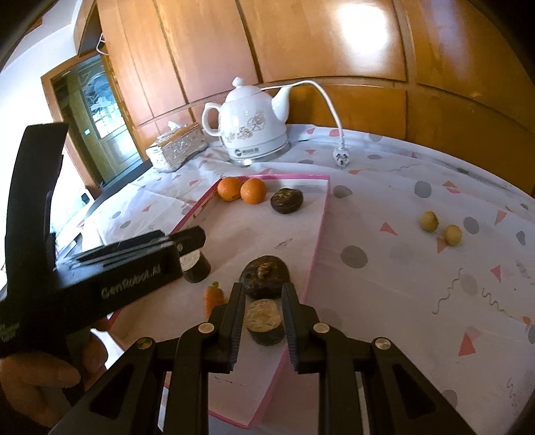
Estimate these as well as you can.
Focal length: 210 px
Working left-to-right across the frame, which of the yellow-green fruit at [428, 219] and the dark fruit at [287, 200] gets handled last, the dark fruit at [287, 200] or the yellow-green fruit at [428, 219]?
the yellow-green fruit
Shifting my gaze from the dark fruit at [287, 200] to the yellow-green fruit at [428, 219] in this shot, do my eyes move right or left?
right
